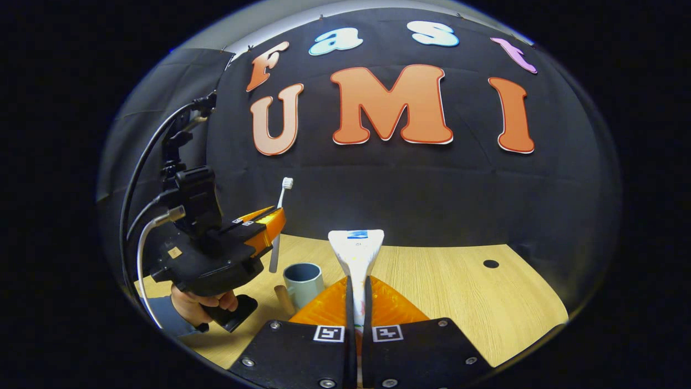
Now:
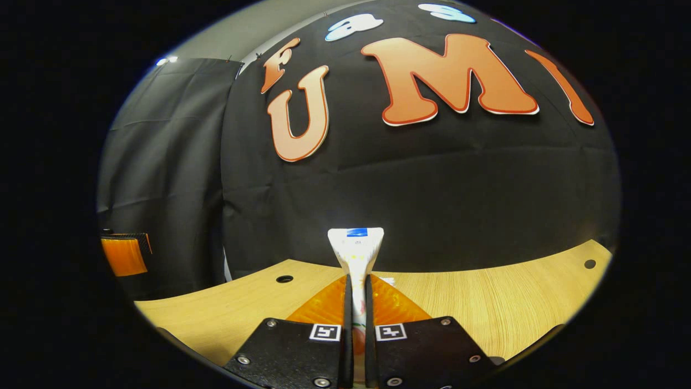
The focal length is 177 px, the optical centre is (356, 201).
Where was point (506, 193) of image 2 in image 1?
[407, 195]
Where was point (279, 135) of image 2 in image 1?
[258, 133]
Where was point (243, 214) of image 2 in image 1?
[225, 192]
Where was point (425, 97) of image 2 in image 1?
[363, 126]
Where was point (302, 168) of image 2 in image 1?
[274, 161]
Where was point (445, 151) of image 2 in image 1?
[368, 164]
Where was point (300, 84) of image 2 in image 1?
[279, 95]
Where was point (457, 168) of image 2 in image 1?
[374, 176]
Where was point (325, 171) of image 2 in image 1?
[291, 166]
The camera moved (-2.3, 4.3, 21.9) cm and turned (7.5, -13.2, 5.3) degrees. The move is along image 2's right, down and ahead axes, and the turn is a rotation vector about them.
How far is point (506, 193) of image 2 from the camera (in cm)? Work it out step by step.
Same point in image 1: (407, 195)
Lens distortion: too large to triangulate
Estimated depth ≈ 25.6 cm
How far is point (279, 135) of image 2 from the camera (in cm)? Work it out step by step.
Same point in image 1: (258, 133)
Lens distortion: too large to triangulate
Estimated depth ≈ 51.8 cm
